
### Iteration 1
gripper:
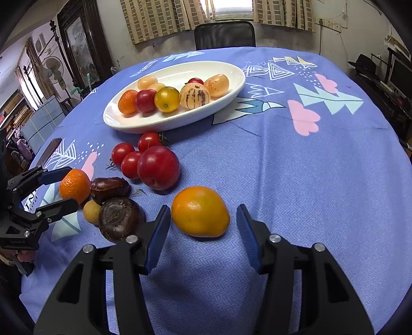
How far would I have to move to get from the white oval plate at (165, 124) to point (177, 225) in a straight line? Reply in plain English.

As the crow flies, the white oval plate at (165, 124) to point (177, 225) is 10.9 cm.

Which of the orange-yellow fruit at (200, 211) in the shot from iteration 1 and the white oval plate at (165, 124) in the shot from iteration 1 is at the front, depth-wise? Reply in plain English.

Of the orange-yellow fruit at (200, 211) in the shot from iteration 1 and the white oval plate at (165, 124) in the shot from iteration 1, the one in front from the camera's view is the orange-yellow fruit.

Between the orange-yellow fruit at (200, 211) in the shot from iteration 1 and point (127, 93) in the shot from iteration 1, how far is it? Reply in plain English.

The vector from point (127, 93) in the shot from iteration 1 to the orange-yellow fruit at (200, 211) in the shot from iteration 1 has a length of 23.7 cm.


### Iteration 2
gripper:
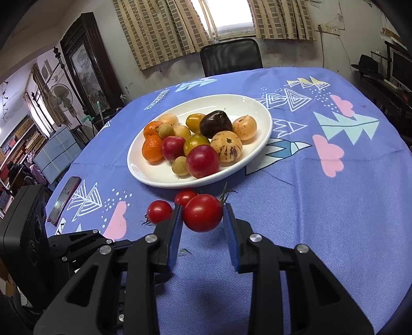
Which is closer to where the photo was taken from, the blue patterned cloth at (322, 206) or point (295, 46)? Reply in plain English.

Comparing the blue patterned cloth at (322, 206) and point (295, 46), the smaller distance from the camera belongs to the blue patterned cloth at (322, 206).

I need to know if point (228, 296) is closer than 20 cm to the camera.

yes

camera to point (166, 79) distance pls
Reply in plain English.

Looking through the camera, point (166, 79) is about 128.3 cm away.

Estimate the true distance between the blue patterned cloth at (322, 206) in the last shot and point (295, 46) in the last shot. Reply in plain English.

A straight line from the blue patterned cloth at (322, 206) in the last shot to point (295, 46) in the last shot would be 133.6 cm long.

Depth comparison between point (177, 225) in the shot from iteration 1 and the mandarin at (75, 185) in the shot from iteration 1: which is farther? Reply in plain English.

From the camera's viewpoint, the farther of point (177, 225) in the shot from iteration 1 and the mandarin at (75, 185) in the shot from iteration 1 is the mandarin at (75, 185) in the shot from iteration 1.

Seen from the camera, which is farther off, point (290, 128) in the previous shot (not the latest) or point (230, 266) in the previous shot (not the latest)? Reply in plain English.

Ranking point (290, 128) in the previous shot (not the latest) and point (230, 266) in the previous shot (not the latest) by depth, the farther comes out as point (290, 128) in the previous shot (not the latest).

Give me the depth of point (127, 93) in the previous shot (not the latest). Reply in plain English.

The estimated depth of point (127, 93) in the previous shot (not the latest) from the camera is 22.3 cm.

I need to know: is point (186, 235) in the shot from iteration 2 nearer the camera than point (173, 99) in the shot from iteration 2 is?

yes

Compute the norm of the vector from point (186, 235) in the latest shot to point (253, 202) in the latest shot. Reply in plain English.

Straight-line distance, point (186, 235) in the latest shot to point (253, 202) in the latest shot: 8.3 cm.

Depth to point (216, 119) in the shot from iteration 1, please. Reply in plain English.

Point (216, 119) in the shot from iteration 1 appears at a camera distance of 20.1 cm.

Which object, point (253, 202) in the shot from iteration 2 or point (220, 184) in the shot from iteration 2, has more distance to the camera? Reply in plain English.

Of point (253, 202) in the shot from iteration 2 and point (220, 184) in the shot from iteration 2, the one sitting further away is point (220, 184) in the shot from iteration 2.

